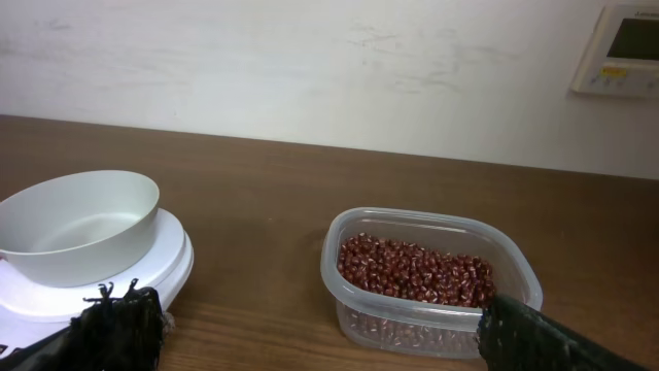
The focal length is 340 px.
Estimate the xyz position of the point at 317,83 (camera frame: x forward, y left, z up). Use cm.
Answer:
(57.6, 1.5, 17.4)

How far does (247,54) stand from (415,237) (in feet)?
1.401

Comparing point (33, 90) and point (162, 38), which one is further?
point (33, 90)

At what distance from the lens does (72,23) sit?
22.47 inches

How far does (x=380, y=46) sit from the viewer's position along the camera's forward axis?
53.7 cm

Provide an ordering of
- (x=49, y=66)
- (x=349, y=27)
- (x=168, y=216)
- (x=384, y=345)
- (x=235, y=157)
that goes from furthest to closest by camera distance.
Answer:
(x=49, y=66)
(x=235, y=157)
(x=349, y=27)
(x=168, y=216)
(x=384, y=345)

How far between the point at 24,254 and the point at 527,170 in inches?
26.81

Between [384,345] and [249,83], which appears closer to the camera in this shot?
[384,345]

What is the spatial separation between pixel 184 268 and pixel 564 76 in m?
0.609

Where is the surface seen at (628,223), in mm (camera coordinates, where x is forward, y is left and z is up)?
(467, -426, -53)

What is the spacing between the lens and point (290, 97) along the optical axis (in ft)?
1.943

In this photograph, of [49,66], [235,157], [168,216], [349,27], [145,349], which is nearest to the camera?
[145,349]

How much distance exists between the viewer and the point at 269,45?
1.820 feet

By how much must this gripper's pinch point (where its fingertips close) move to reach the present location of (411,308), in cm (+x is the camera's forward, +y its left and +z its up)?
(12.4, -5.6, -4.6)

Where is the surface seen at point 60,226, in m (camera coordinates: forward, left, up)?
(0.305, 0.245, -0.038)

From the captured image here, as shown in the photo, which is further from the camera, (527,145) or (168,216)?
(527,145)

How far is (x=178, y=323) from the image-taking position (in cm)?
28.1

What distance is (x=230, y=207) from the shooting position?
1.427ft

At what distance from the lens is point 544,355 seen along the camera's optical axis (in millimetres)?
70

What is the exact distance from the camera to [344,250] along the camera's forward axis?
28.9cm

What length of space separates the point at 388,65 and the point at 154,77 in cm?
41.6

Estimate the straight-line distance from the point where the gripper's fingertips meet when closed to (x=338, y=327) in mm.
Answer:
213

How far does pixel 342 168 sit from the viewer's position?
0.552 m

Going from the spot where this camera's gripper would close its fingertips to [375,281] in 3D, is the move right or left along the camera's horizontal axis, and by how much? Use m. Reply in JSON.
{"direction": "right", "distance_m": 0.039}

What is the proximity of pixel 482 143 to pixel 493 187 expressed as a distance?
0.101m

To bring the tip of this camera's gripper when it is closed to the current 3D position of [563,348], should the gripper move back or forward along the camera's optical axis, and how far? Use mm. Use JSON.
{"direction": "back", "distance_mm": 30}

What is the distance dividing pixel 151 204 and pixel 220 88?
35.1cm
